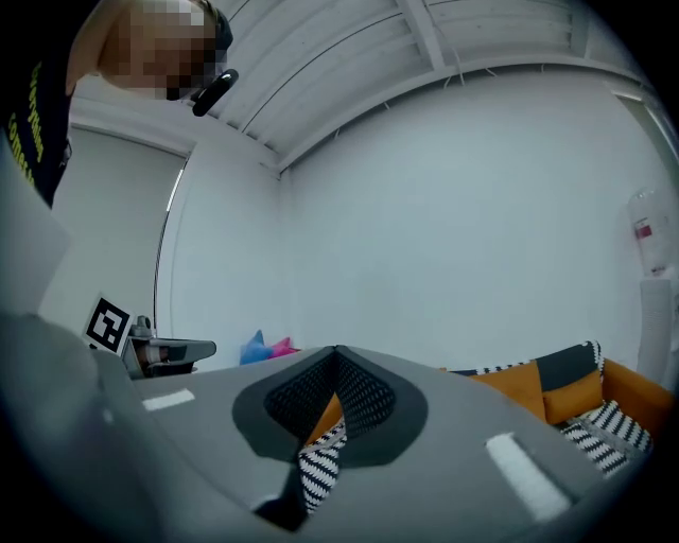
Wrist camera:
spatial distance the surface at (415, 287) to the surface at (278, 187):
1.79 m.
depth reading for the surface at (415, 287):
0.89 m.
depth at the surface at (306, 314):
1.37 m.
depth reading for the surface at (317, 203):
1.45 m.
Euclidean the surface at (306, 314)–the surface at (454, 170):
1.56 m.
closer: the surface at (454, 170) or the surface at (349, 219):
The surface at (454, 170).
the surface at (278, 187) vs the surface at (344, 121) nearer camera:
The surface at (344, 121).
measured distance the surface at (349, 219) to the surface at (344, 121):
1.02 m.
